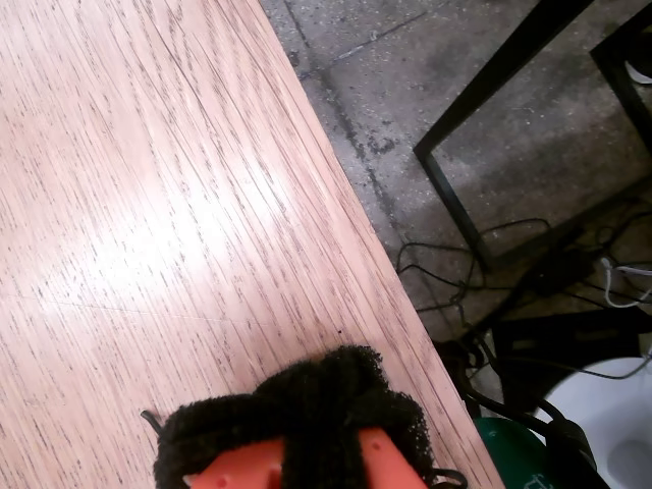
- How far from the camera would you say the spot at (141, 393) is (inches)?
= 3.7
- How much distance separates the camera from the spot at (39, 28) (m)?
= 0.093
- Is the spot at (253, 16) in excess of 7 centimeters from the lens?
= Yep
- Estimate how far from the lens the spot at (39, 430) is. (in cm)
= 9.6
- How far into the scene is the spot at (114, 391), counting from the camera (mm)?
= 95
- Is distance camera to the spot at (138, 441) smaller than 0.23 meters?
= Yep
